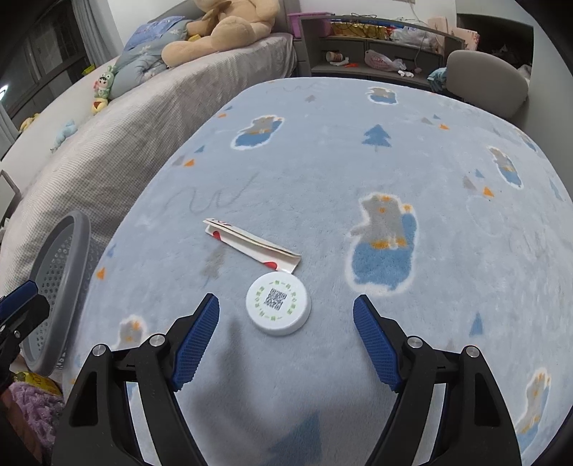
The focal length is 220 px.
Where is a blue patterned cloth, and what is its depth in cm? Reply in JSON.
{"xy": [408, 198], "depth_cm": 16.6}
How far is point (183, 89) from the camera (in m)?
0.488
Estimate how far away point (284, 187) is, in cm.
19.3
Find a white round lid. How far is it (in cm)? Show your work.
Pixel: (277, 298)
Edge pixels: (250, 317), (305, 290)
Size in pixels = √((305 - 250)² + (317 - 290)²) = 61 px
True size ≈ 3.7 cm
Depth = focal length × true size / size in pixels = 220 × 3.7 / 61 = 13.3 cm
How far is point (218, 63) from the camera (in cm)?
57.4
